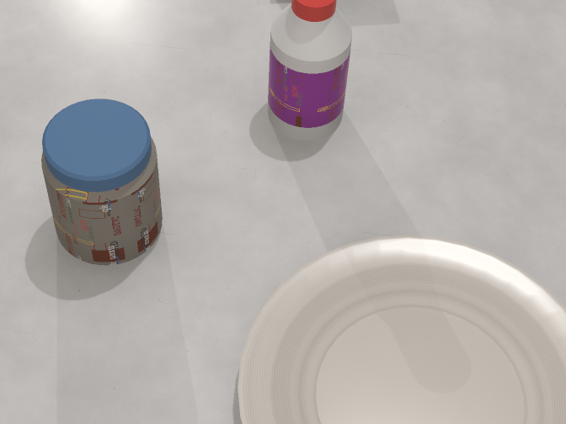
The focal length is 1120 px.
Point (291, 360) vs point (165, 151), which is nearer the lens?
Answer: Point (291, 360).
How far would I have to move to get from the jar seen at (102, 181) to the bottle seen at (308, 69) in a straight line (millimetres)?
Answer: Close to 170 millimeters.
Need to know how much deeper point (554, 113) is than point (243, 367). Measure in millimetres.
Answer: About 156 millimeters.
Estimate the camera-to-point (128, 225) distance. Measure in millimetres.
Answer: It's 712 millimeters away.
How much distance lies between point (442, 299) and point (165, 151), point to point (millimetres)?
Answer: About 227 millimeters apart.
